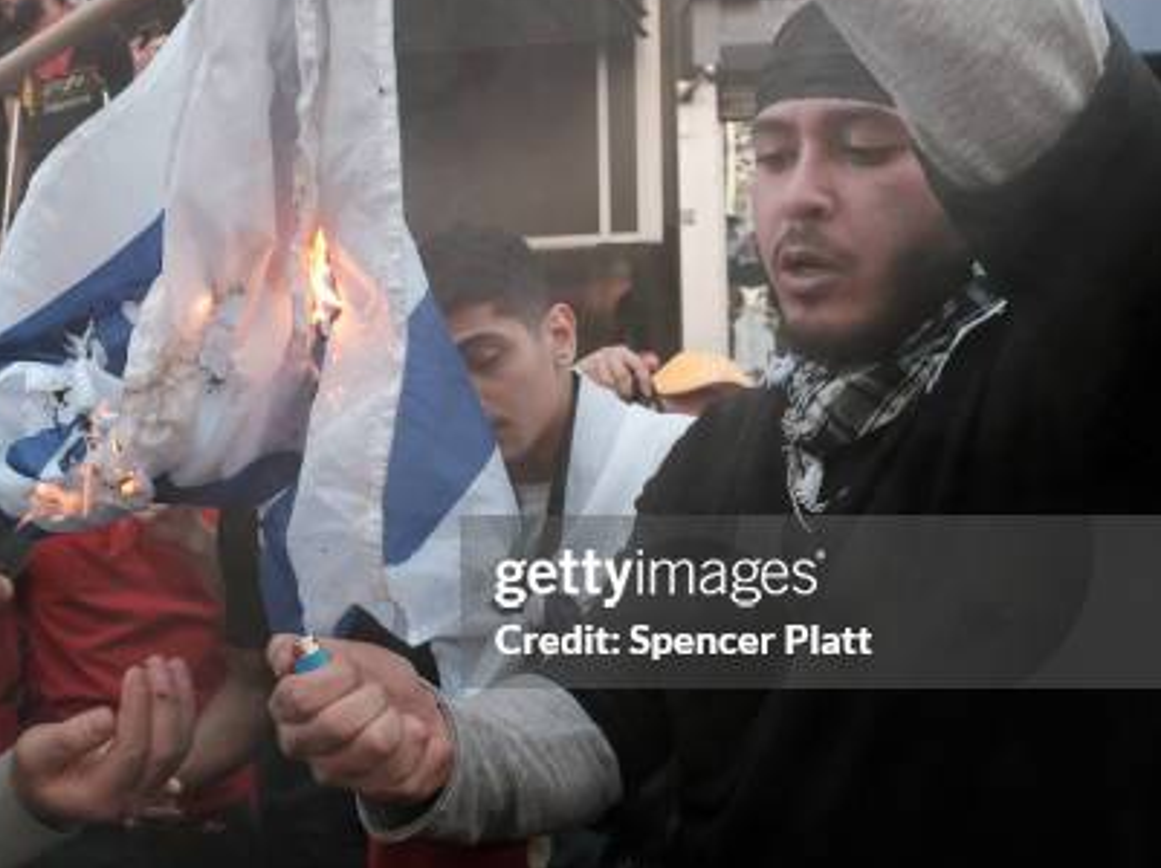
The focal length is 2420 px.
Give the depth of the black cap at (x=815, y=65) relative to the camera. Tell me briefly.
It's roughly 2.68m from the lens.
